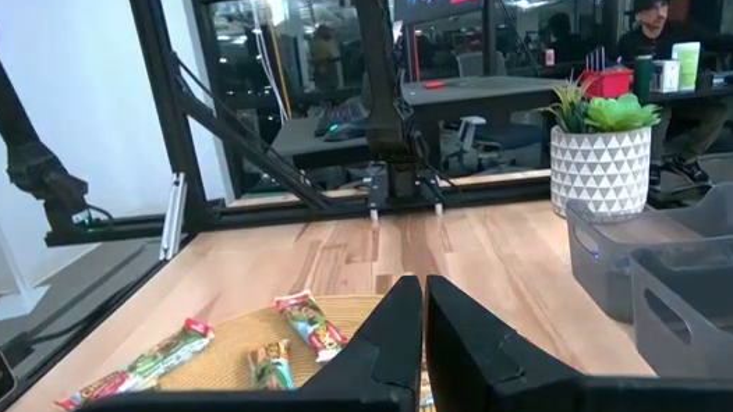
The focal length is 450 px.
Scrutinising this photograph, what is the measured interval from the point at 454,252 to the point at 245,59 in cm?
351.2

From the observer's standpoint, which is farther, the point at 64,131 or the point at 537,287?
the point at 64,131

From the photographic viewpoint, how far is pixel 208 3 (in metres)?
3.61

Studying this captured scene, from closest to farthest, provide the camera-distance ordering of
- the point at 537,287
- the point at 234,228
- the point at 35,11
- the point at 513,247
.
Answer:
1. the point at 537,287
2. the point at 513,247
3. the point at 234,228
4. the point at 35,11

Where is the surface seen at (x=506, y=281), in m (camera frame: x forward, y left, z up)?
(0.508, -0.159, -0.086)

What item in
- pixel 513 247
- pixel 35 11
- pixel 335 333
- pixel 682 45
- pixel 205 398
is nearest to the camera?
pixel 205 398

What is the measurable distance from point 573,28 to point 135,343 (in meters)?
3.73

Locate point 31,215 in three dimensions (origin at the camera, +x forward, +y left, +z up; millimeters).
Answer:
(2830, 2082, -57)

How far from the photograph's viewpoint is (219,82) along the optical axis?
3.76 metres

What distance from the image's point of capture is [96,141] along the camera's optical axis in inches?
125.97

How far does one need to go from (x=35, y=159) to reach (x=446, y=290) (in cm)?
82.2

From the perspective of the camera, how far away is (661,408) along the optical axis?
0.111 feet

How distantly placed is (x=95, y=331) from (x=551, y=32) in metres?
3.66

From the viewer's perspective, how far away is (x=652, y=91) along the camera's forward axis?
2.23m

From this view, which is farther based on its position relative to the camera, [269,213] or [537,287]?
[269,213]

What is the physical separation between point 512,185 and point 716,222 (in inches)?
12.75

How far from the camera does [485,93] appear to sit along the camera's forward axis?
1147 mm

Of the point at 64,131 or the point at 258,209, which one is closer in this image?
the point at 258,209

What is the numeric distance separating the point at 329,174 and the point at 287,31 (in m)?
2.83

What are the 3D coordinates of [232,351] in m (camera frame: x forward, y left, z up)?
(0.436, 0.130, -0.141)

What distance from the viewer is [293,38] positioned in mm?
3632

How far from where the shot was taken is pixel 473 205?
2.537 ft

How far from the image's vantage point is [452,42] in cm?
266.5
